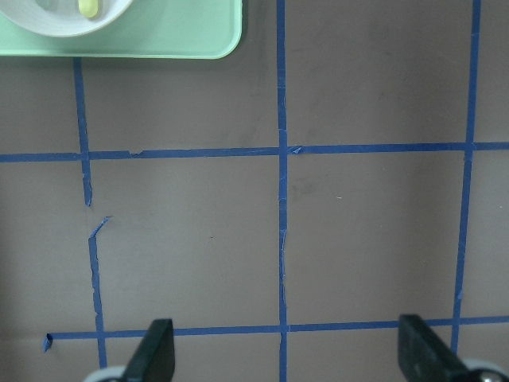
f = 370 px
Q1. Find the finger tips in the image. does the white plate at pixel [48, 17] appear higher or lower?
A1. higher

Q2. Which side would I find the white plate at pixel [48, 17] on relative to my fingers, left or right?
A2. left

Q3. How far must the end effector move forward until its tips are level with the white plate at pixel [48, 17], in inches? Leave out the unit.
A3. 11.2

